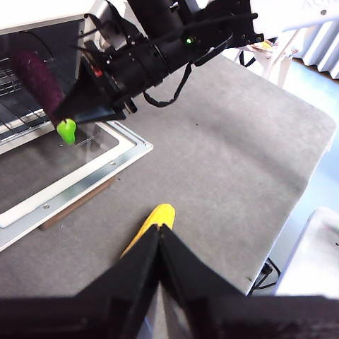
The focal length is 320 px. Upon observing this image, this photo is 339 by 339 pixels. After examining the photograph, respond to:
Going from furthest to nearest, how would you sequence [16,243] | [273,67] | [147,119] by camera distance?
[273,67] > [147,119] > [16,243]

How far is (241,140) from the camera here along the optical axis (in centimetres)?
70.0

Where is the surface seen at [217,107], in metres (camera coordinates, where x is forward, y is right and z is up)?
(0.765, 0.114, 0.147)

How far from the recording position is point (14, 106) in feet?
1.778

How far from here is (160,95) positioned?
0.735 m

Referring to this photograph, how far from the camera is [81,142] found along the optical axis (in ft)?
1.839

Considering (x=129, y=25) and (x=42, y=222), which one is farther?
(x=42, y=222)

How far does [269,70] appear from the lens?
2.019m

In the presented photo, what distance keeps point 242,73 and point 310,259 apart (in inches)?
22.84

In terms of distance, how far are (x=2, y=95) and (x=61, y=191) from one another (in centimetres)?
25.6

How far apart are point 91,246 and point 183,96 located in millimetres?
452

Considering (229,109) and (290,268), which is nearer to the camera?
(290,268)

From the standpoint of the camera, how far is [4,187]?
0.457m

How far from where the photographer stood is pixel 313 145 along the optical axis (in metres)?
0.763

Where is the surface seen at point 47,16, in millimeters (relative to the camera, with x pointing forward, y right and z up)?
(405, -156, 196)

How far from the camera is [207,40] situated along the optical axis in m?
0.375

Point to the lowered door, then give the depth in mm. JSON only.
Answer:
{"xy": [47, 177], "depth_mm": 490}

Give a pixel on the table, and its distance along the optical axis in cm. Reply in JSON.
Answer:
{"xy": [231, 141], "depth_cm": 68.7}

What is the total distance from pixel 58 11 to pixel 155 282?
42.2 centimetres
